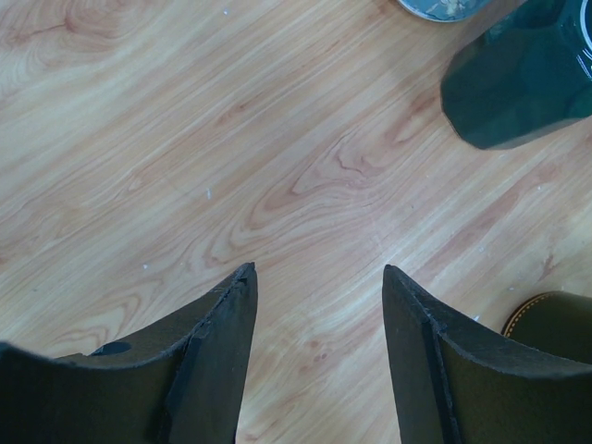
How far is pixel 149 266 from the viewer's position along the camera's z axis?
0.895ft

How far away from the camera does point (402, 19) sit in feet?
0.95

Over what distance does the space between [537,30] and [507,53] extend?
0.02 m

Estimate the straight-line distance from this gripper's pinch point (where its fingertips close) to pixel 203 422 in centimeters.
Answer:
7.6

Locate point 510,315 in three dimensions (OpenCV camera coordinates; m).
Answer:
(0.166, 0.073, 0.298)

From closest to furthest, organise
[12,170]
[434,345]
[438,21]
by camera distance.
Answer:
[434,345] → [12,170] → [438,21]

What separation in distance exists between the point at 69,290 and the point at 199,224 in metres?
0.09

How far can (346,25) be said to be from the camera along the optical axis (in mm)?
287

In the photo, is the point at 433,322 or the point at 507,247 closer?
the point at 433,322

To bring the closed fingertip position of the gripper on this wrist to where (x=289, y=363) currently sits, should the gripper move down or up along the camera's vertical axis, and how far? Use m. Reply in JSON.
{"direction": "down", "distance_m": 0.081}

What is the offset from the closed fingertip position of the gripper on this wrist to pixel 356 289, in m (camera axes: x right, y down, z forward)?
(0.035, 0.030, 0.138)

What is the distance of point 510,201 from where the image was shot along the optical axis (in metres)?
0.30

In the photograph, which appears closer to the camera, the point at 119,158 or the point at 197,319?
the point at 197,319

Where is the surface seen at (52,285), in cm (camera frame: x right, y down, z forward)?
(-15.7, 4.1, 26.7)

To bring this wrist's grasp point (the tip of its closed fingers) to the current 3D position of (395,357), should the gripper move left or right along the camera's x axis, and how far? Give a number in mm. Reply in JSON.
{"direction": "right", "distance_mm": 22}

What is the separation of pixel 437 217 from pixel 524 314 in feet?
0.32

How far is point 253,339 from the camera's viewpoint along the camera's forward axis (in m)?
0.28

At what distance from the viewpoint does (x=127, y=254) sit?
0.890ft

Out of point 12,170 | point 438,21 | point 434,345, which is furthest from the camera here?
point 438,21

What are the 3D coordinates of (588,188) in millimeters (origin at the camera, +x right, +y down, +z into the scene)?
(237, -27, 306)

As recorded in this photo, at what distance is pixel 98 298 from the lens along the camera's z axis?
0.27 meters

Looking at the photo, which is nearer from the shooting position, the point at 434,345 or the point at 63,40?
the point at 434,345

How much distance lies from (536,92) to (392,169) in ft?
0.34

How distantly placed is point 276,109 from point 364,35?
0.09 meters

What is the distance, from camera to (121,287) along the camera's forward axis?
0.27 meters

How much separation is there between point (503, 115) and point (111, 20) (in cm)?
26.2

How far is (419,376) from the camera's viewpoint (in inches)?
3.59
